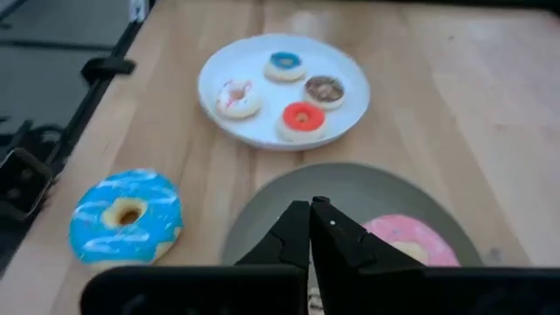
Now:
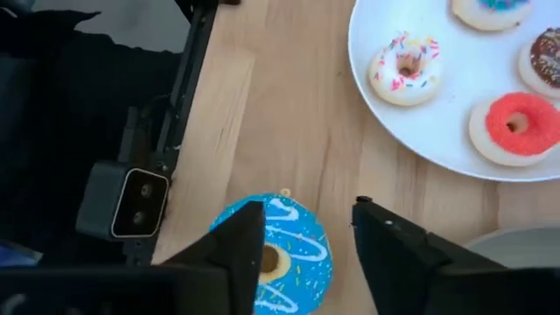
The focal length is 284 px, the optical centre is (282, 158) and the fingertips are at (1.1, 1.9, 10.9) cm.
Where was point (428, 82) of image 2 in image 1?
[248, 100]
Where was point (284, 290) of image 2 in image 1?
[140, 224]
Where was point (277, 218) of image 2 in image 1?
[137, 179]
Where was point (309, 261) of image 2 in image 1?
[161, 204]
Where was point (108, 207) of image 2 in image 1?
out of view
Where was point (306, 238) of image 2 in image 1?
[160, 189]
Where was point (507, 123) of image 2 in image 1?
[297, 119]
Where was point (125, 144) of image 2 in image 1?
[13, 141]
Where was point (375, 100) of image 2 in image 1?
[221, 117]
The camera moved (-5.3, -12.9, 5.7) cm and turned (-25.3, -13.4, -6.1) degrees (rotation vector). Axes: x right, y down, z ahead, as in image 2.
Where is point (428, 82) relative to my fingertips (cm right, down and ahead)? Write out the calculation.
In image 1: (248, 100)
Lens distortion: small
With the camera's turn undone = (248, 100) rotated by (25.3, 13.4, 6.1) degrees = (331, -56)
Parallax in y = -56 − 82 = -138 px
Pixels from centre = -56 − 158 = -214 px
Depth = (focal length × move down − pixels from centre × move ahead) ÷ parallax = (284 × (-12.9) − (-214) × 5.7) ÷ (-138) = (-3663.6 − (-1219.8)) ÷ (-138) = -2443.8 ÷ (-138) = 17.7 cm
Right of the camera = (x − centre x) × depth ÷ focal length = (428 − 282) × 17.7 ÷ 284 = 9.1 cm
Down from the camera = (y − centre y) × depth ÷ focal length = (82 − 158) × 17.7 ÷ 284 = -4.7 cm
Offset = (right, down, depth) − fingertips = (9.1, -4.7, 17.7) − (1.1, 1.9, 10.9) = (8.0, -6.6, 6.8) cm
Between the fingers? no
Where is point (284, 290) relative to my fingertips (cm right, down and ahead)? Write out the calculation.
In image 1: (140, 224)
Lens distortion: small
With the camera's turn undone = (140, 224) rotated by (25.3, 13.4, 6.1) degrees = (216, 85)
Parallax in y = 85 − 290 = -205 px
Pixels from centre = 85 − 158 = -73 px
Depth = (focal length × move down − pixels from centre × move ahead) ÷ parallax = (284 × (-12.9) − (-73) × 5.7) ÷ (-205) = (-3663.6 − (-416.1)) ÷ (-205) = -3247.5 ÷ (-205) = 15.8 cm
Right of the camera = (x − centre x) × depth ÷ focal length = (284 − 282) × 15.8 ÷ 284 = 0.1 cm
Down from the camera = (y − centre y) × depth ÷ focal length = (290 − 158) × 15.8 ÷ 284 = 7.3 cm
Offset = (right, down, depth) − fingertips = (0.1, 7.3, 15.8) − (1.1, 1.9, 10.9) = (-1.0, 5.4, 4.9) cm
Between the fingers? no
